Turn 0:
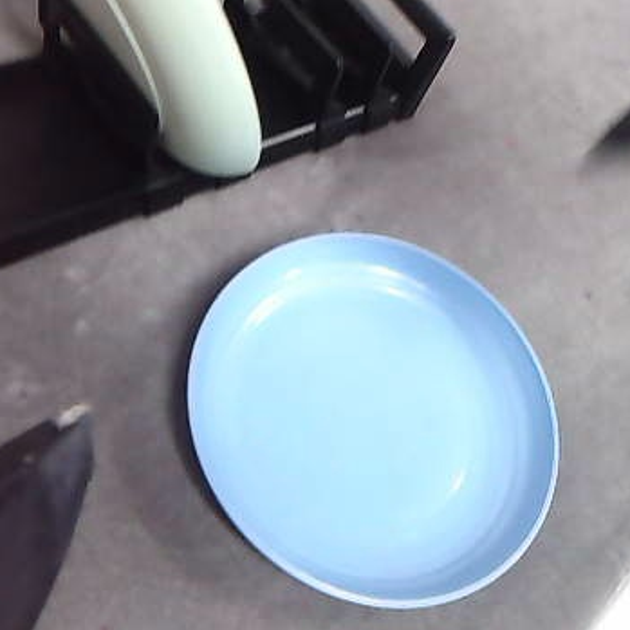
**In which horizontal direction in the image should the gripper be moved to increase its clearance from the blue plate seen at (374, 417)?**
right

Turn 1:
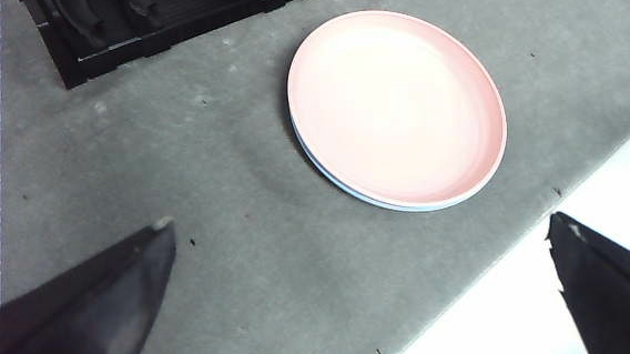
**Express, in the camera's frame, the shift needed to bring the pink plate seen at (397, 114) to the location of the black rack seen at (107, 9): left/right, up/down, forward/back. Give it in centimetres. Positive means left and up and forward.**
[26.2, 9.5, -1.4]

